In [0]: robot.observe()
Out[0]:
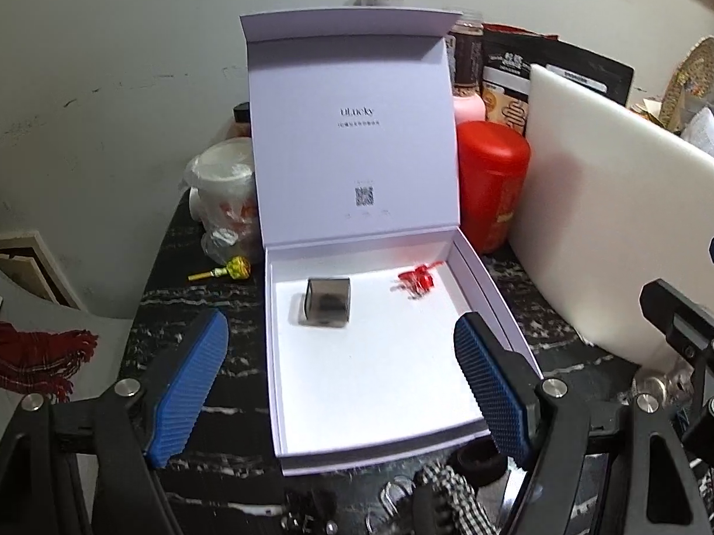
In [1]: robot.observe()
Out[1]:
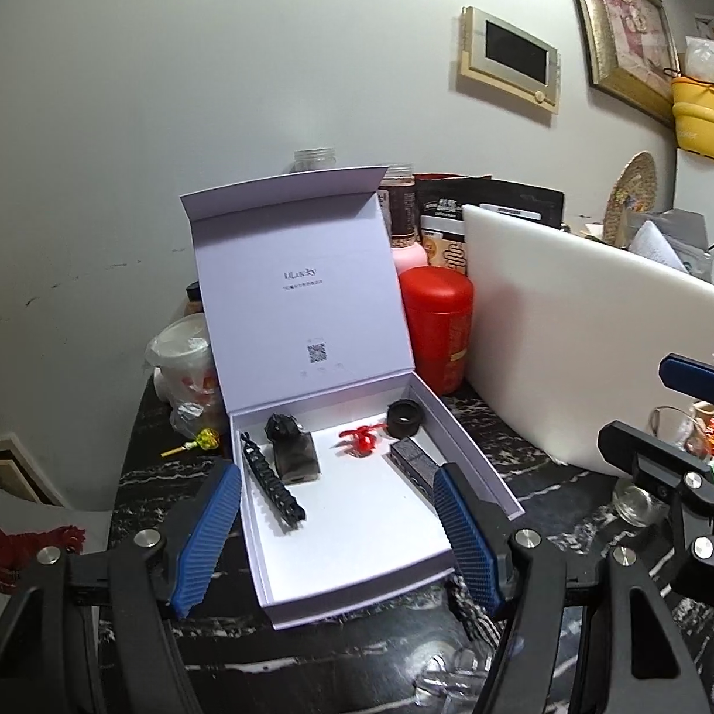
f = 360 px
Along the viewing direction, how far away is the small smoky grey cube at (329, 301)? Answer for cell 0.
The depth is 13.8 inches.
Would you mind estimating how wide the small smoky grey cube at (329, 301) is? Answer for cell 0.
Close to 1.8 inches.
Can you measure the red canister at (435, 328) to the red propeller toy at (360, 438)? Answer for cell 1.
roughly 6.1 inches
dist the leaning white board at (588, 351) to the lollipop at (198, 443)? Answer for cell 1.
It's about 17.5 inches.
